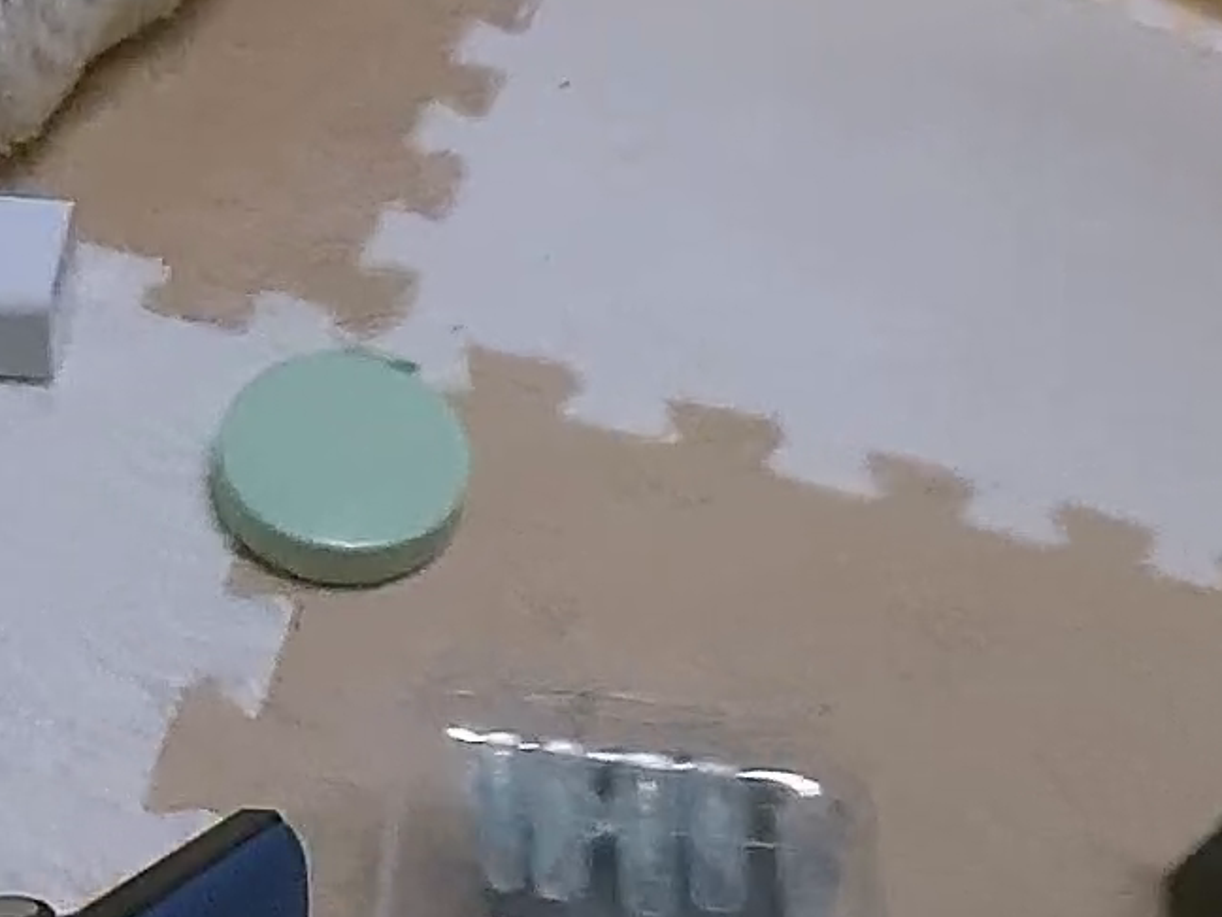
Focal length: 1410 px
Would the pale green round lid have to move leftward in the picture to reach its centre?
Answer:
no
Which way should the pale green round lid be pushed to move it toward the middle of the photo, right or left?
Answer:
right
